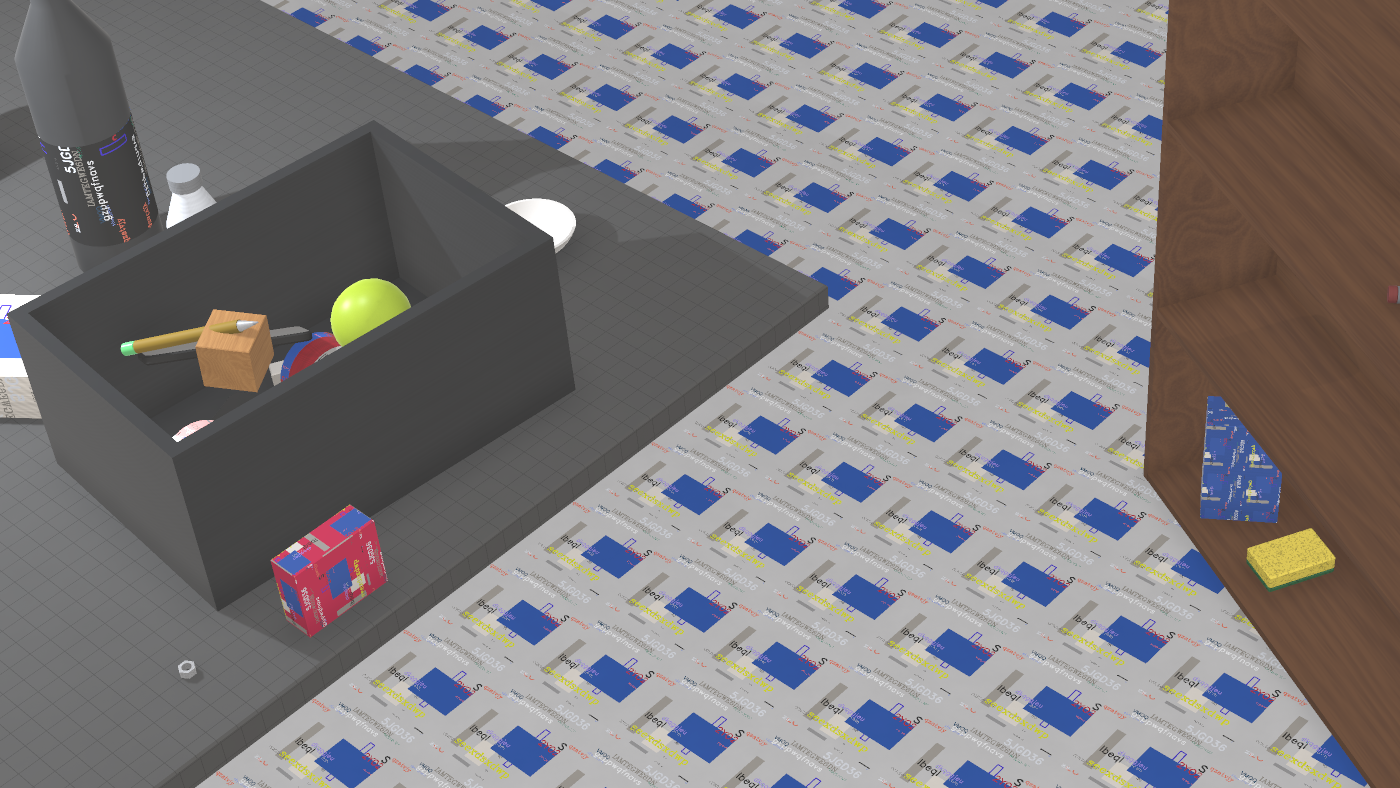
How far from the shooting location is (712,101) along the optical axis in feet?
13.02

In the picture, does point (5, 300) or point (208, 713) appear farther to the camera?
point (5, 300)

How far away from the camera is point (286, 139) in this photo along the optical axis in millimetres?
2508

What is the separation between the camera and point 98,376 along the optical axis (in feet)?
6.45

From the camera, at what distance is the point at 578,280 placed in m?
2.29

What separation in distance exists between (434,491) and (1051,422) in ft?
4.66

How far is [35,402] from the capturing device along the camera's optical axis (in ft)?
7.17

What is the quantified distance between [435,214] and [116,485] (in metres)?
0.37

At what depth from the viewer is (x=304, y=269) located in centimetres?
222.5

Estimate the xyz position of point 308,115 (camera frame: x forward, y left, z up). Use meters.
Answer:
(2.539, 0.407, 0.289)

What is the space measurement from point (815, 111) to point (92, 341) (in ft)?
6.57

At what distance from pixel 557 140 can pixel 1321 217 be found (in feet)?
5.08

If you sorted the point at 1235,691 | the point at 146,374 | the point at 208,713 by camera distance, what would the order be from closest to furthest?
the point at 208,713 < the point at 146,374 < the point at 1235,691

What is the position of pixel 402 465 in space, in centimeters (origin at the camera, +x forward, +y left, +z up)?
(206.4, 25.1, -6.0)

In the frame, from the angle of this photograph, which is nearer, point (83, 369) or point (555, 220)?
point (83, 369)

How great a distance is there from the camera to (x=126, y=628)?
1.99 m

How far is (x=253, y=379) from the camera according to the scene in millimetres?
2027
